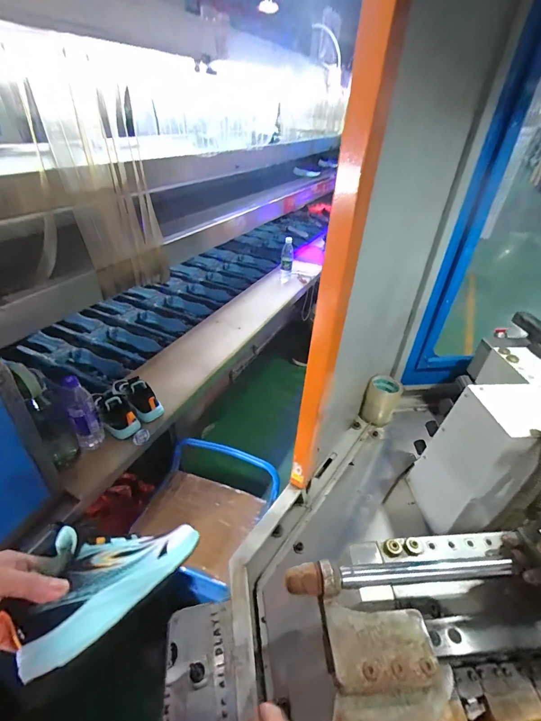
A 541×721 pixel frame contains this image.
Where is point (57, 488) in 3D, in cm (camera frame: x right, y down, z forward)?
(-53.8, 32.2, 87.8)

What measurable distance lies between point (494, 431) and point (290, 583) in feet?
1.453

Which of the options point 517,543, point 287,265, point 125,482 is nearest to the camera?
point 517,543

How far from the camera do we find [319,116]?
6.526 feet

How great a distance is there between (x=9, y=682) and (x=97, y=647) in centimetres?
21.9

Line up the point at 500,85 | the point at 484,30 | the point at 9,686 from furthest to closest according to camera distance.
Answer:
1. the point at 9,686
2. the point at 500,85
3. the point at 484,30

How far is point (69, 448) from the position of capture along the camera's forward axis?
87.8cm

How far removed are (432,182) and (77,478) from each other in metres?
1.106

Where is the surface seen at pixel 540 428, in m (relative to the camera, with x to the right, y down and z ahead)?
(0.444, 0.112, 0.572)

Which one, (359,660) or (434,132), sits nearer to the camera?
(359,660)

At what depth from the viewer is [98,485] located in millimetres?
933

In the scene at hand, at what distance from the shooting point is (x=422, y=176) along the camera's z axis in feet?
2.402

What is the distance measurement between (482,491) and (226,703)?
0.536 metres

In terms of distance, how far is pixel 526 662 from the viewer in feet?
1.322

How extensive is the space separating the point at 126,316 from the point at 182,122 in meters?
0.853

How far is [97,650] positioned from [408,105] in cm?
159.6

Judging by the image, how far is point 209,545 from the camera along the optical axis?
0.989 meters

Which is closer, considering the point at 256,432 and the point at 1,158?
the point at 1,158

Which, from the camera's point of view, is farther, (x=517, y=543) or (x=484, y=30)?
(x=484, y=30)

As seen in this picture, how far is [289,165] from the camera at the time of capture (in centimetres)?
228.5

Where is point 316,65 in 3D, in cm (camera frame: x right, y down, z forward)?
(22.1, -141.7, 166.7)

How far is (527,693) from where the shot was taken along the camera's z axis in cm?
38.3

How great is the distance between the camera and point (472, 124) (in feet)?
2.201
